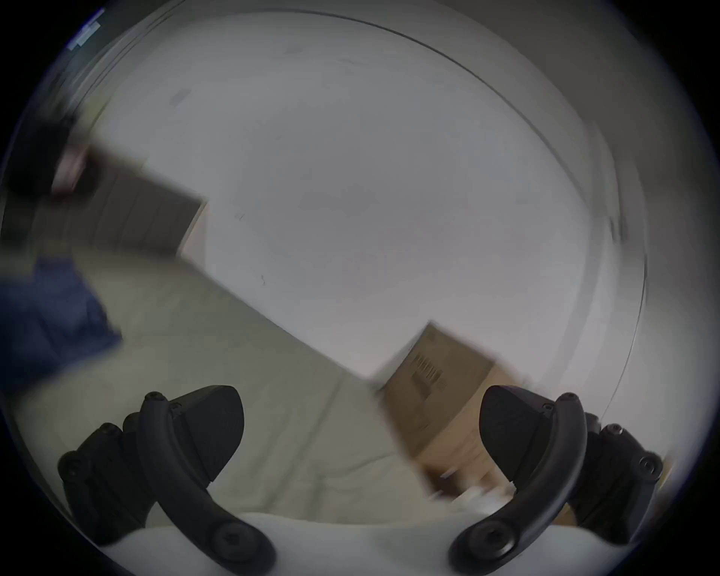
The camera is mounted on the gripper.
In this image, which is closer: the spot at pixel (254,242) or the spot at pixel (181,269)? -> the spot at pixel (181,269)
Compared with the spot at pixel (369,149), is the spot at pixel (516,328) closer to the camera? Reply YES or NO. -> NO
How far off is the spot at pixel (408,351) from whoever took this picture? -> about 120.5 cm
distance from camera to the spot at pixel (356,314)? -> about 115.1 cm
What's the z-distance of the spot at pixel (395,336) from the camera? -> about 119.0 cm
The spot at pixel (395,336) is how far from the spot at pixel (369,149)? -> about 110.6 cm
